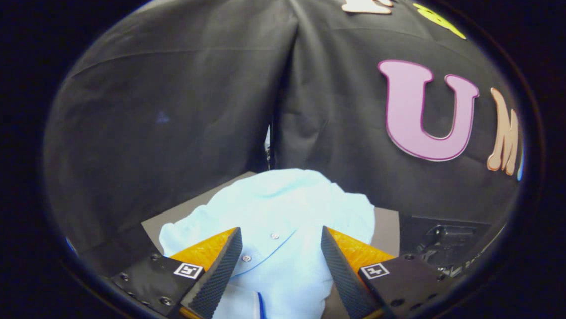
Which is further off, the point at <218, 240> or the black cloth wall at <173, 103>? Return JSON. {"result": "black cloth wall at <173, 103>"}
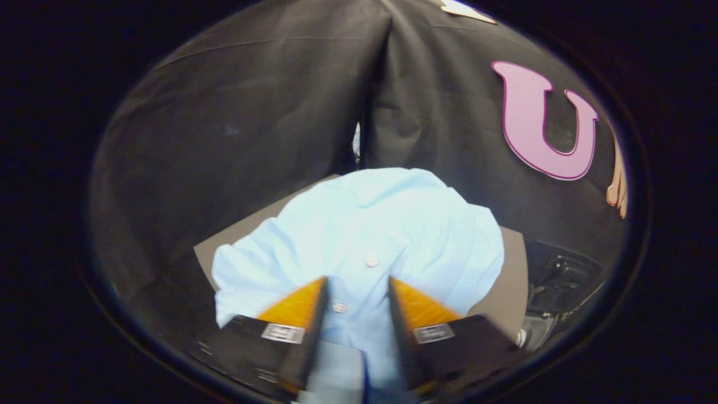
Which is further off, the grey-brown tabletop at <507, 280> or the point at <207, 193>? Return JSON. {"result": "point at <207, 193>"}
